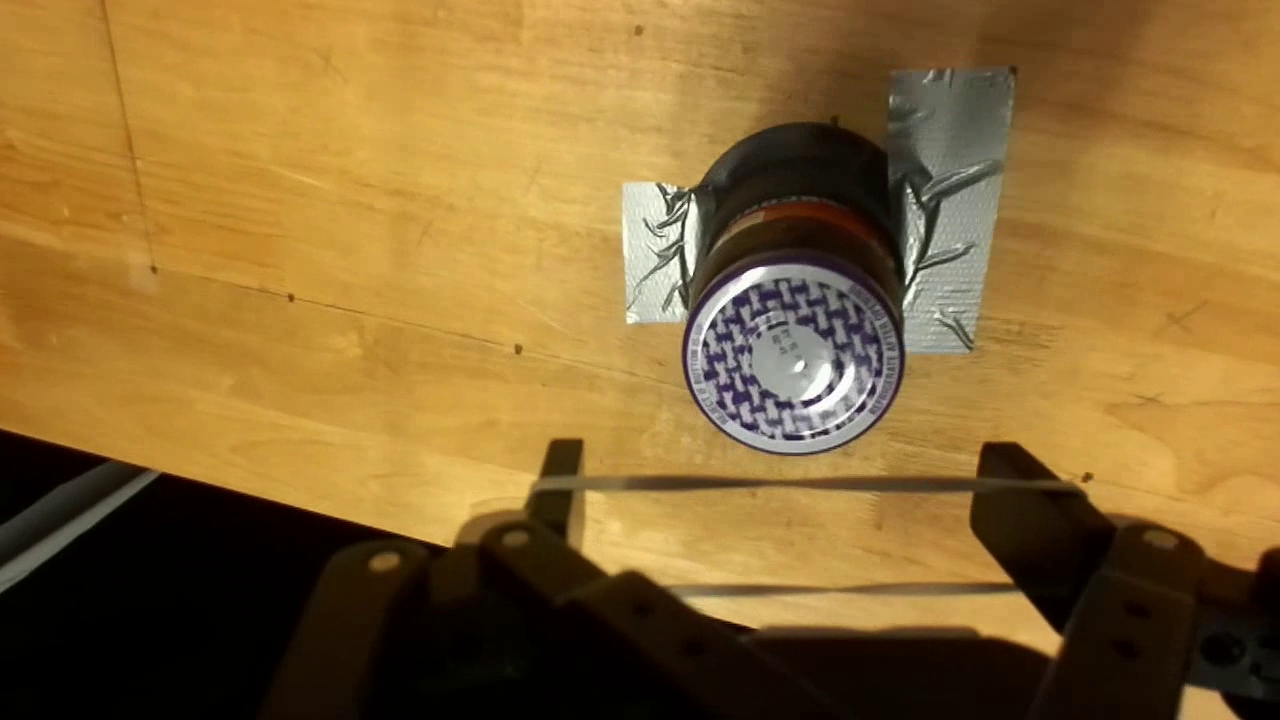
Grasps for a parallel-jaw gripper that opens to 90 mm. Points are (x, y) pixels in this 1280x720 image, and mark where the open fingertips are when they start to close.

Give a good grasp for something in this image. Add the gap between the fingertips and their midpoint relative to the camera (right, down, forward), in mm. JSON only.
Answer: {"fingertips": [[581, 476], [718, 487]], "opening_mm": 78, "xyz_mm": [3, 66, 411]}

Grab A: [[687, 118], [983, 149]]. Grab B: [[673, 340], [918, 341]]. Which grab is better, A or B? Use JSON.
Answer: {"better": "B", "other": "misses"}

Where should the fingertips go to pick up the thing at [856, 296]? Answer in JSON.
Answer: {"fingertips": [[664, 289], [933, 297]]}

